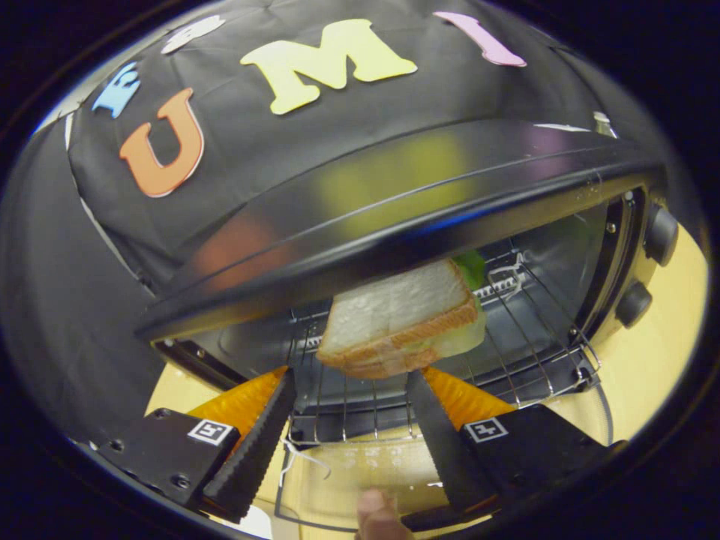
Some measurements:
1. Tell me if the sandwich near (x=402, y=319) is beyond 13 in from the camera. Reply YES or NO.
NO.
2. Let me know the depth of the surface at (x=478, y=419).
I'd say 2.9 in.
3. Along the viewing direction, how far away is the toaster oven near (x=391, y=217)?
Maybe 2.6 in.
4. What's the camera's distance to the surface at (x=181, y=301)?
Looks like 3.2 in.
5. Which of the surface at (x=474, y=340) and the surface at (x=532, y=269) is the camera farther from?
The surface at (x=532, y=269) is further away.
6. Judging from the image, how far is the toaster oven near (x=391, y=217) from the sandwich near (x=402, y=319)?
That's roughly 3.7 in.
